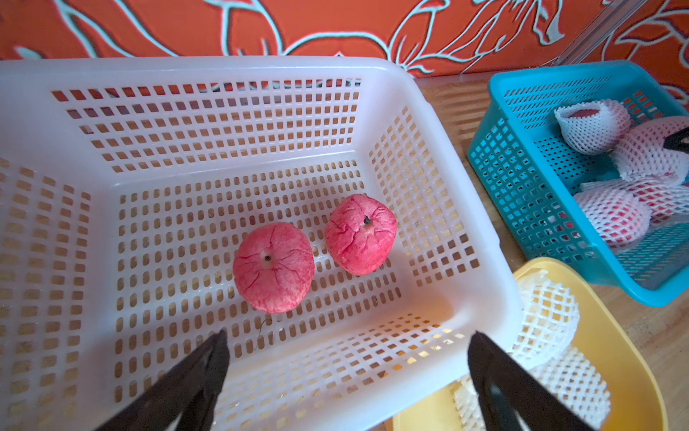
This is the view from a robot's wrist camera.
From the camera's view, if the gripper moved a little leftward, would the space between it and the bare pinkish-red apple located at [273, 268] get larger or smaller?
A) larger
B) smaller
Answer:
B)
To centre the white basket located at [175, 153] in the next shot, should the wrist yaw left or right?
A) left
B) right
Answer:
A)
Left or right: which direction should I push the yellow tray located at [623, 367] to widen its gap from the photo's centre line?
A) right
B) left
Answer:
A)
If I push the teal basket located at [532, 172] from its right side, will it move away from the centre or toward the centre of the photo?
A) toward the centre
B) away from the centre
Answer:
A)
